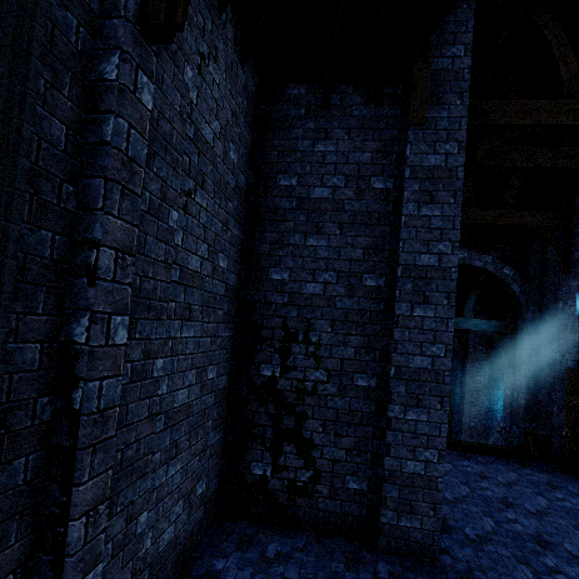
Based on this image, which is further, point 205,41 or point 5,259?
point 205,41

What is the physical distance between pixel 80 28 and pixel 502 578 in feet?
24.6

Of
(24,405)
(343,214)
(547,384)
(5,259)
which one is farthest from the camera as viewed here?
(547,384)

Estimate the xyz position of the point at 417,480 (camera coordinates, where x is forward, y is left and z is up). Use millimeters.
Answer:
(5562, -1808, -2718)

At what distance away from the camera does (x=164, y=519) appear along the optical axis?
4.27 meters

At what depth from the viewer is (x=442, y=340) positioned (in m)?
5.72

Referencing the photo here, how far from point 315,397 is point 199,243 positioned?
3.03 m

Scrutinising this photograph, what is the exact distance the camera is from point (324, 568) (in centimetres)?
505

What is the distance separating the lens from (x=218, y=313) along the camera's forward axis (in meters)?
5.58

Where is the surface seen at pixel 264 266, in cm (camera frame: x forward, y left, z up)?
(655, 41, 36)

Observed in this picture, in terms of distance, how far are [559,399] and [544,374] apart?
1747 millimetres

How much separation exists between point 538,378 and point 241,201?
12.0 metres

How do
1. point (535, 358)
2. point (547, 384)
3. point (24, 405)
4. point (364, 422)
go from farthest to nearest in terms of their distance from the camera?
point (535, 358) > point (547, 384) > point (364, 422) > point (24, 405)

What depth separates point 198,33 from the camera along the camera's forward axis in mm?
4403

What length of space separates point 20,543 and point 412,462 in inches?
185

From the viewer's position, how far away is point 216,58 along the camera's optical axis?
497 cm

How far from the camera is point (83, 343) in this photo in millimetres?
2847

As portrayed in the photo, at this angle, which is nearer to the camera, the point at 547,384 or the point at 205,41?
the point at 205,41

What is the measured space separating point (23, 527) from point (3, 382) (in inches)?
41.3

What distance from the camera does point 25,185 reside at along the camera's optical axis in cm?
238

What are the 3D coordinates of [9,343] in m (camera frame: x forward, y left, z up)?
(2.45, 1.73, -0.33)

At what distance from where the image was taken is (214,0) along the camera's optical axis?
4.79m

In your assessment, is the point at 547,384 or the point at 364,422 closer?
the point at 364,422
